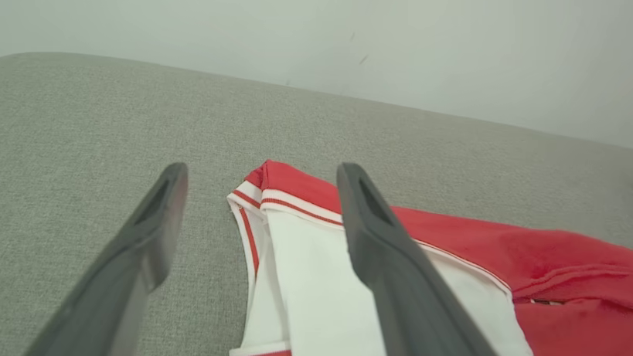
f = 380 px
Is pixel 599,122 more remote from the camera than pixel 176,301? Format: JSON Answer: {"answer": true}
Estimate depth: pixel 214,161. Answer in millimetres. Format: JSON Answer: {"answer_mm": 297}
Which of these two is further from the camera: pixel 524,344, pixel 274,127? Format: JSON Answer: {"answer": "pixel 274,127"}
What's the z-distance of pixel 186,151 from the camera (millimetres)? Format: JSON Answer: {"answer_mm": 297}
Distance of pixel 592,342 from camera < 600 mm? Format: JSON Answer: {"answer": true}
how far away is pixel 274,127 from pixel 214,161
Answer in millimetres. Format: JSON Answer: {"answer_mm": 85}
